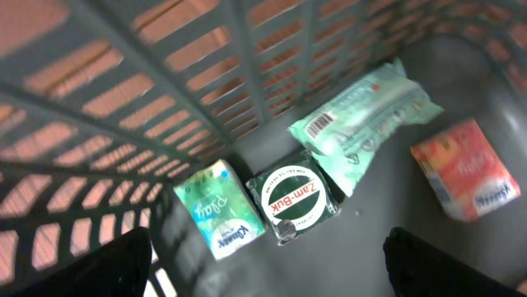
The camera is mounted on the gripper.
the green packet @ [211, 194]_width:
5 cm
